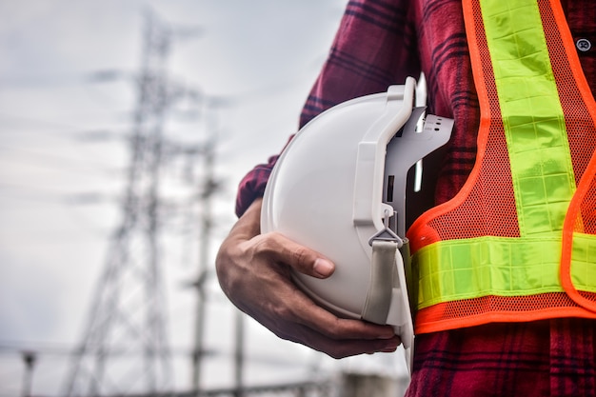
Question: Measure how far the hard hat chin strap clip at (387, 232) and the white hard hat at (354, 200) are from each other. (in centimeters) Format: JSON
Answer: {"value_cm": 5.0}

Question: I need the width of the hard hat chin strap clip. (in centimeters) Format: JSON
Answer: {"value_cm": 3.0}

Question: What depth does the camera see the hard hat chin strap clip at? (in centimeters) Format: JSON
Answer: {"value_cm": 96.2}

